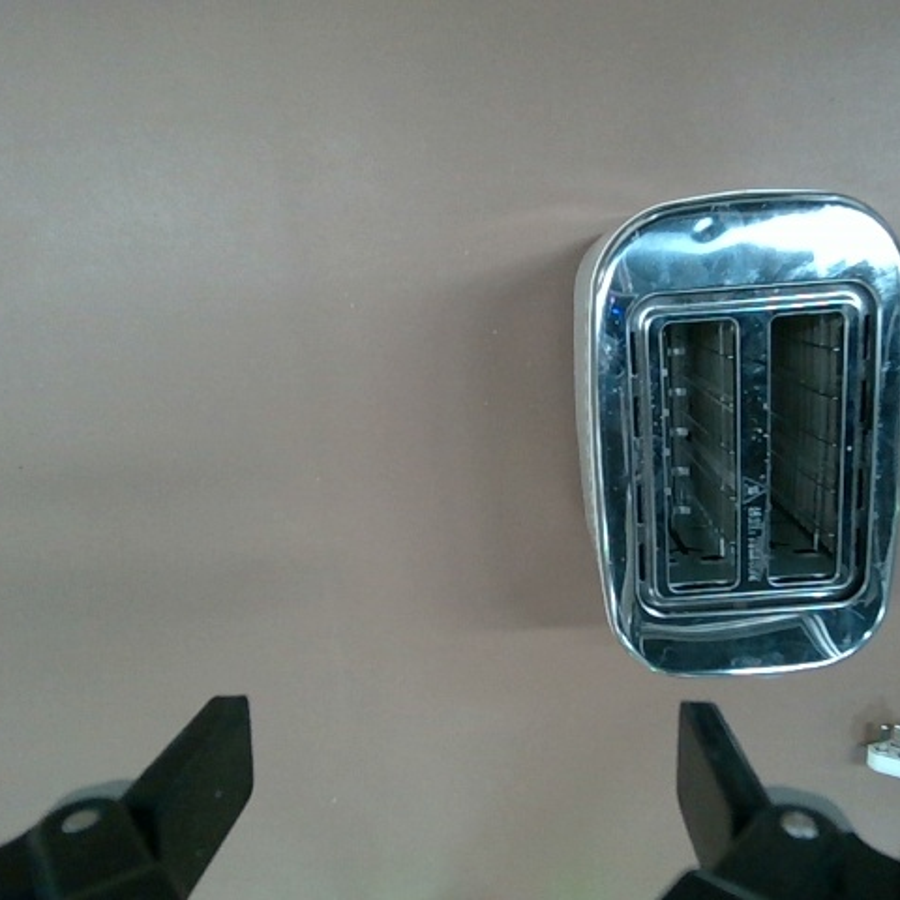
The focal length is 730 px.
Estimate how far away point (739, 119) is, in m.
0.490
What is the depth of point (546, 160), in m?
0.498
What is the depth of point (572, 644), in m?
0.584
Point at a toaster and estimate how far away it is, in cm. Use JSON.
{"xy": [747, 430], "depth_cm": 35.8}
